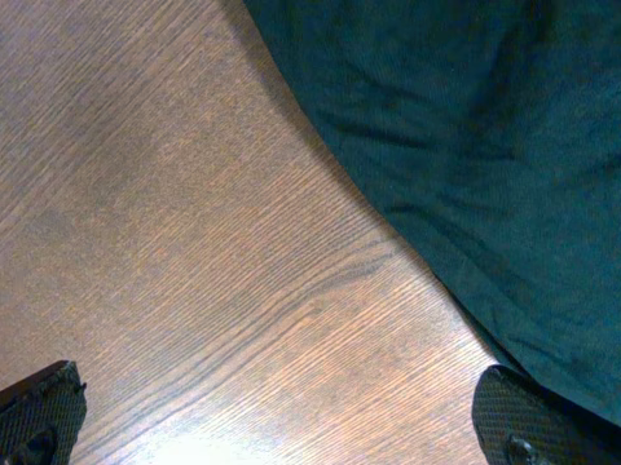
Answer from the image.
On the wrist cam picture, the dark garment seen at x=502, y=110 is away from where the fingers aim, vertically, by 4 cm up.
From the lens, the dark garment is about 24 cm away.
Compared with the jaws, the dark garment is off to the right.
